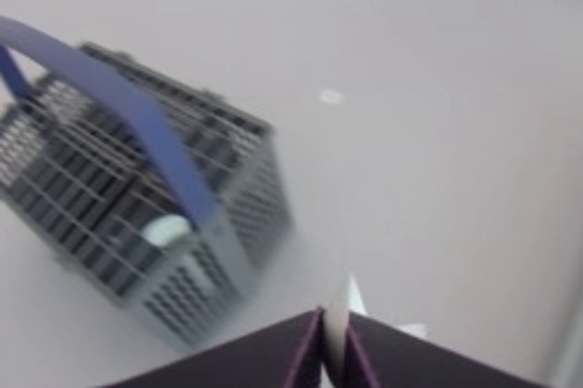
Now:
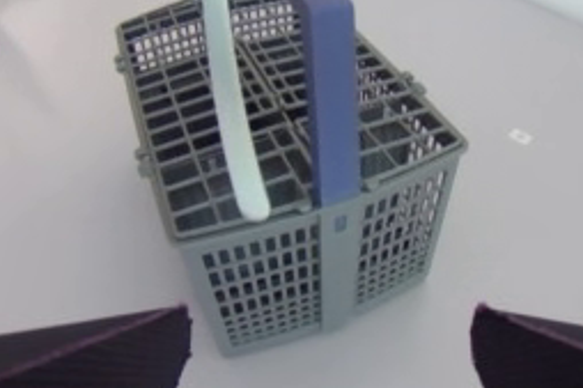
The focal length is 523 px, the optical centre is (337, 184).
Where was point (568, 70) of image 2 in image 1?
[366, 8]
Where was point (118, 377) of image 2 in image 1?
on the gripper
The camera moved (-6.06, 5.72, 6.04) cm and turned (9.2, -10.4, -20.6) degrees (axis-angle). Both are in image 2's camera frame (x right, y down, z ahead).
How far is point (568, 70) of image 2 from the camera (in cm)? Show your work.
Same point in image 1: (366, 8)
Lens distortion: too large to triangulate
Depth by eye ~ 51.8 cm
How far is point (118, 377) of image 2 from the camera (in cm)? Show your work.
Same point in image 1: it moves with the camera, so can't triangulate
Depth by eye ~ 7.3 cm
